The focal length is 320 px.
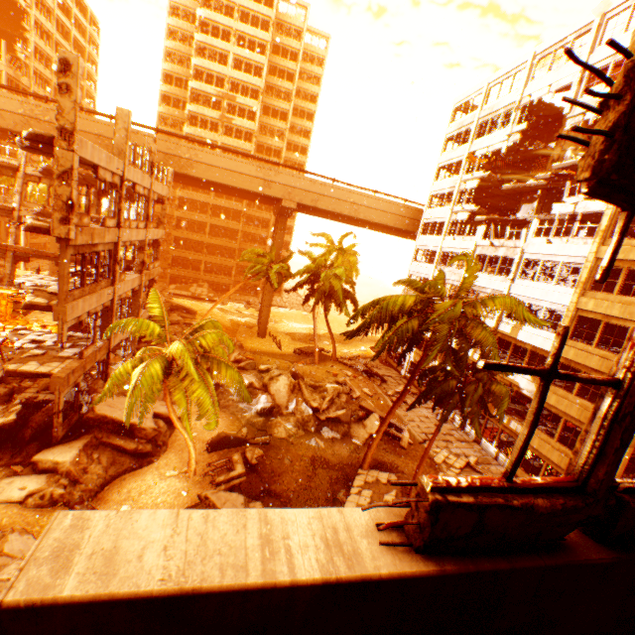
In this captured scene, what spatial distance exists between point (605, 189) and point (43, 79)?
73.3 meters

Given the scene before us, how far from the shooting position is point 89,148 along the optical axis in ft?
39.6

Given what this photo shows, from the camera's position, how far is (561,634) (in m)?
2.19

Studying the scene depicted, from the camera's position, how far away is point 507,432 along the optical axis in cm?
2216

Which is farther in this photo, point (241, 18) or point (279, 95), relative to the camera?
point (279, 95)

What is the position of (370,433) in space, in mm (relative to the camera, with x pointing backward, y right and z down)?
(-21172, 3540, 7708)

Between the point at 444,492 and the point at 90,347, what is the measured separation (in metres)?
17.8

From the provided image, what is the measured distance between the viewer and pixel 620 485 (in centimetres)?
223

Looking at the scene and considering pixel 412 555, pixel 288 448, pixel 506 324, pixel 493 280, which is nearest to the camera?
pixel 412 555

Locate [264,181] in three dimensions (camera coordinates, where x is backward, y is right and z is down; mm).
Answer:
(-34500, -5768, -14824)

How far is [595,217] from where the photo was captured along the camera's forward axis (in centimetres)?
2214

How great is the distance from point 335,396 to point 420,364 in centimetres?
906

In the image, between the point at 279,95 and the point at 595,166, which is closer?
the point at 595,166

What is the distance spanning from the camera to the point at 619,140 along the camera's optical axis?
1441 millimetres

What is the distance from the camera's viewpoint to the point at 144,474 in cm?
1450

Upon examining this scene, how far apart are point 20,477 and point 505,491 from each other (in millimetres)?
17037

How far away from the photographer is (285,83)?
52.2 m

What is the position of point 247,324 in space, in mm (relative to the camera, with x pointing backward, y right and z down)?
(-44125, -9721, 1034)

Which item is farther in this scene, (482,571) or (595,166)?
(482,571)

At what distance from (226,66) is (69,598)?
195 feet

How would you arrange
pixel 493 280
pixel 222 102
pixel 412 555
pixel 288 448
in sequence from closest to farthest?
pixel 412 555, pixel 288 448, pixel 493 280, pixel 222 102

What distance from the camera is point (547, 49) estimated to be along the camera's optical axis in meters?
23.8

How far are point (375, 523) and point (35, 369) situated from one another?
53.4 ft
